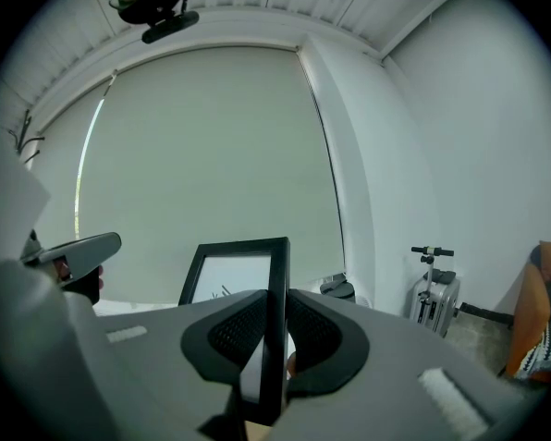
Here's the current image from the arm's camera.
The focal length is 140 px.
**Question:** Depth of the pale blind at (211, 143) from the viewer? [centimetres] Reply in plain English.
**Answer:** The distance from the camera to the pale blind at (211, 143) is 63.2cm.

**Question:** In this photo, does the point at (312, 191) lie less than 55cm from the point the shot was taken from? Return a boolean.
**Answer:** false

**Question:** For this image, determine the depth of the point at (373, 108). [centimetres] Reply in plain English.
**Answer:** The camera is separated from the point at (373, 108) by 56.1cm.

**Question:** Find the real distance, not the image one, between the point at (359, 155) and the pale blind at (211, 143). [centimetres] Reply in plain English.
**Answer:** Straight-line distance, the point at (359, 155) to the pale blind at (211, 143): 74.9cm.

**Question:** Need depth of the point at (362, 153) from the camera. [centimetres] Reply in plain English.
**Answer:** From the viewpoint of this photo, the point at (362, 153) is 58.6cm away.

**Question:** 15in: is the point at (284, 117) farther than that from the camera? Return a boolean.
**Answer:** true

